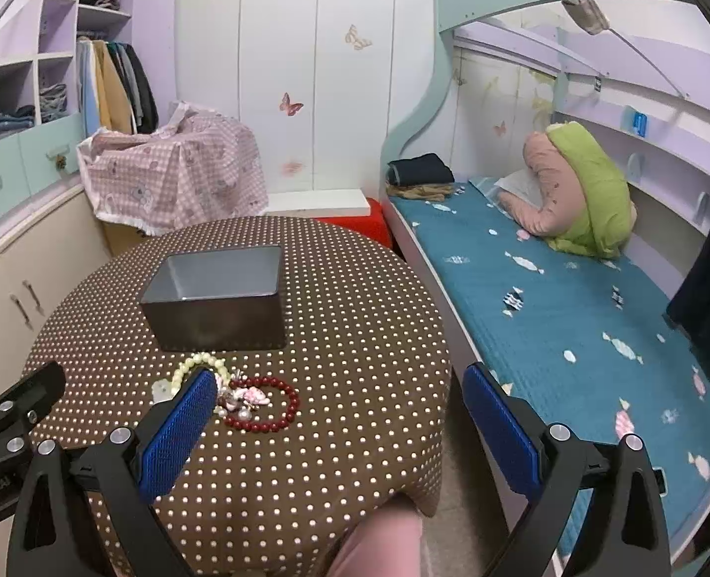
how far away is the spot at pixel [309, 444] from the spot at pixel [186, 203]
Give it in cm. Approx. 90.2 cm.
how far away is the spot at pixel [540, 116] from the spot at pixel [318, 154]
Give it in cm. Approx. 146.6 cm.
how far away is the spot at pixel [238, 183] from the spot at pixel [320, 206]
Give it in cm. Approx. 43.2 cm.
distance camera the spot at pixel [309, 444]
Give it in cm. Approx. 21.8 cm.
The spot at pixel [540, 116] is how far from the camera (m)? Approx. 1.486 m.
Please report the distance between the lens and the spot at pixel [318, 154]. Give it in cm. Approx. 158.1 cm.
